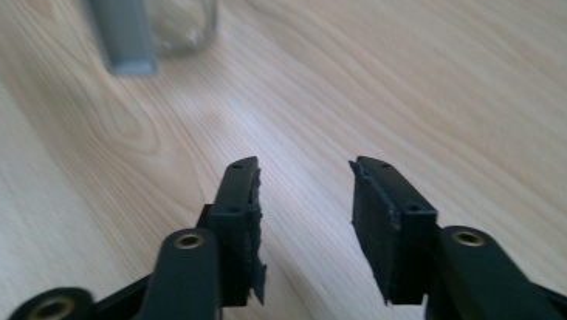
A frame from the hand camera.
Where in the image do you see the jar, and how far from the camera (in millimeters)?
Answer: (174,11), 211 mm
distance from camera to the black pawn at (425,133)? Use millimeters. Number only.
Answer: No black pawn in view.
